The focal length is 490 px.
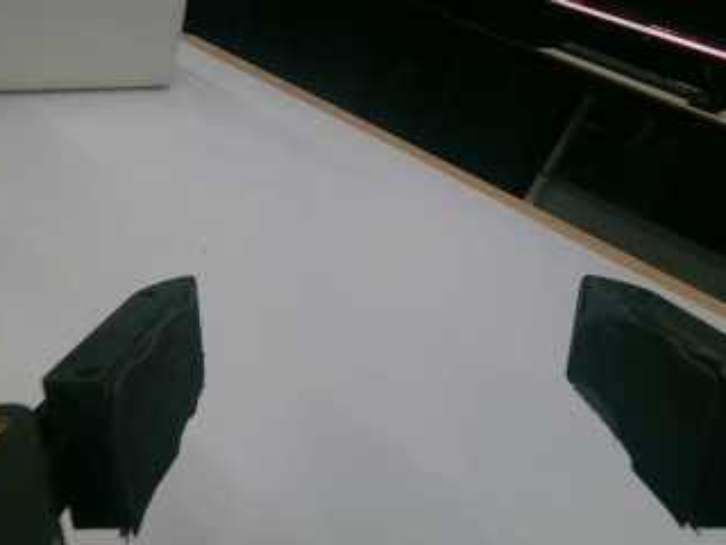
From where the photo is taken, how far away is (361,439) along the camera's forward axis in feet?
0.649

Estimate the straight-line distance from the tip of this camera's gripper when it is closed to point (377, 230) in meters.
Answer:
0.238

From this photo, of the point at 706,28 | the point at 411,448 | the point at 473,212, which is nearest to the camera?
the point at 411,448

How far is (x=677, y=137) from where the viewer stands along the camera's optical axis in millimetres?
1547

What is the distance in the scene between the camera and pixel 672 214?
5.377 feet

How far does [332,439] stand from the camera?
0.193 m

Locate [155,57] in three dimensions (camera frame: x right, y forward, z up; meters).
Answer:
(-0.177, 0.410, 0.183)

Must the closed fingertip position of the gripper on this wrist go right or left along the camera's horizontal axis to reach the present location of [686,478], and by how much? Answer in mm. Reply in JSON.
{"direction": "right", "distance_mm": 42}

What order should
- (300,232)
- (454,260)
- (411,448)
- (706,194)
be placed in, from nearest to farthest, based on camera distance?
1. (411,448)
2. (300,232)
3. (454,260)
4. (706,194)

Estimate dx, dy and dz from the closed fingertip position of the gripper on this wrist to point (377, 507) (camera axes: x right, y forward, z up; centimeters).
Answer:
(0.1, 6.3, -7.7)

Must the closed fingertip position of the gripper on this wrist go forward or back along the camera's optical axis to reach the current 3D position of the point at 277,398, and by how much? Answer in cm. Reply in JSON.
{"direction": "forward", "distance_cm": 8.8}

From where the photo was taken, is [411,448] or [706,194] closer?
[411,448]

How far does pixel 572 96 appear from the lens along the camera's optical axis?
5.126ft

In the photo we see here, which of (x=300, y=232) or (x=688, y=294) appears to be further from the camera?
(x=688, y=294)

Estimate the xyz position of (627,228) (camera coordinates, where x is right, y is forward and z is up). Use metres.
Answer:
(0.849, 1.619, 0.143)

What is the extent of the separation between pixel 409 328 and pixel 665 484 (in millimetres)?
193

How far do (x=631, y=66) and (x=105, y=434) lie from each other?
1.633 meters

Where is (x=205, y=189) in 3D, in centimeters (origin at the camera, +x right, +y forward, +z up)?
(-10.4, 31.9, 5.4)

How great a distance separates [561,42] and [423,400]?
1.623 meters

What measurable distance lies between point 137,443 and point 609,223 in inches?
70.58

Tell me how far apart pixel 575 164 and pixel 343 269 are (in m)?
1.600

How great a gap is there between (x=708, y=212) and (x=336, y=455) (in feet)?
5.882

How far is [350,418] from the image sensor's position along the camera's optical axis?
0.669 ft

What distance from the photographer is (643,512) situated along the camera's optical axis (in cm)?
21.3

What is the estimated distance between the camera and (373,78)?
157.1 centimetres

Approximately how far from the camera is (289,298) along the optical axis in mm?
255

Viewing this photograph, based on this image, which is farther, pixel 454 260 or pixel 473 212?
pixel 473 212
